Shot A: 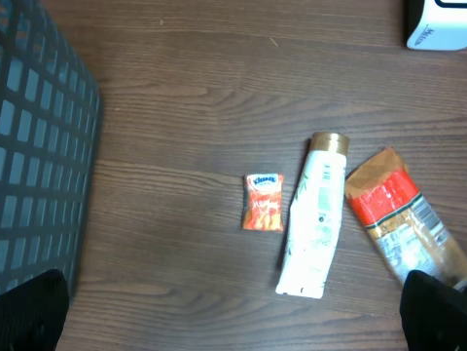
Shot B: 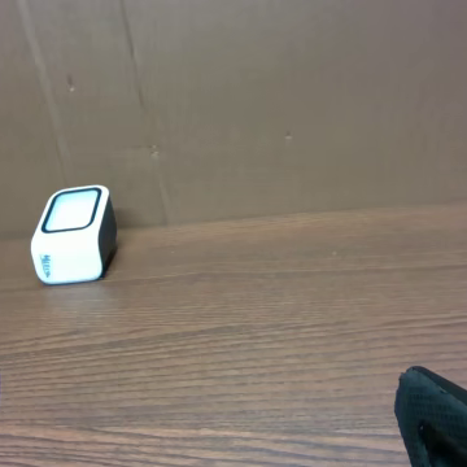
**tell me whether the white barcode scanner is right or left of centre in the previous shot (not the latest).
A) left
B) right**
B) right

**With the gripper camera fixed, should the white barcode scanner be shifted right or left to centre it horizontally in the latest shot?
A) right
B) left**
A) right

